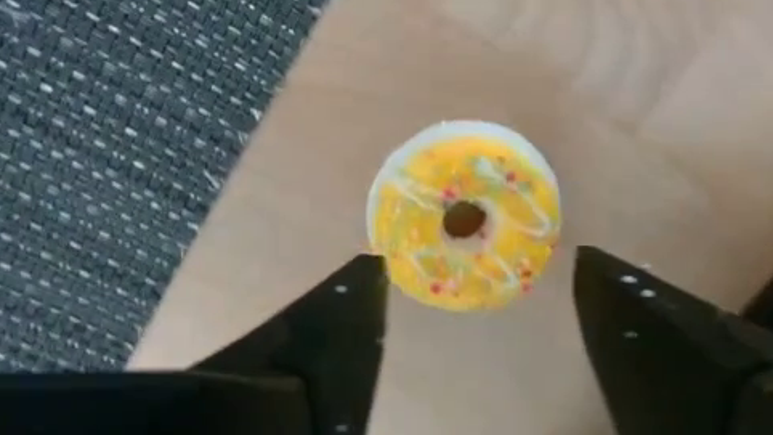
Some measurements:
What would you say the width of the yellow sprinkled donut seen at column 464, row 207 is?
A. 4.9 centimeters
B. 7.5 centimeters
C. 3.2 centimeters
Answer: A. 4.9 centimeters
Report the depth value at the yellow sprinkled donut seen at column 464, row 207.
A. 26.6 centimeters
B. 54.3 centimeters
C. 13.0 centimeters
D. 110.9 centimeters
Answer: C. 13.0 centimeters
